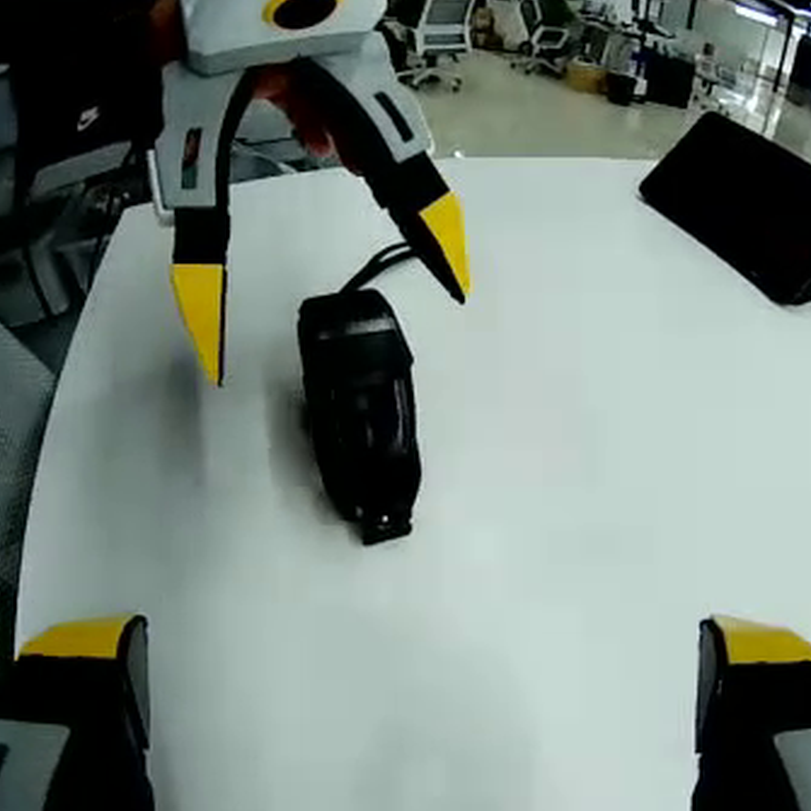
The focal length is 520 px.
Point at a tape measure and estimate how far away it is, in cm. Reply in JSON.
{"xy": [359, 400], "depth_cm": 20.4}
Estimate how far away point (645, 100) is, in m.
3.823
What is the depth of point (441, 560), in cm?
22.5
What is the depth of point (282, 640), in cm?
19.4
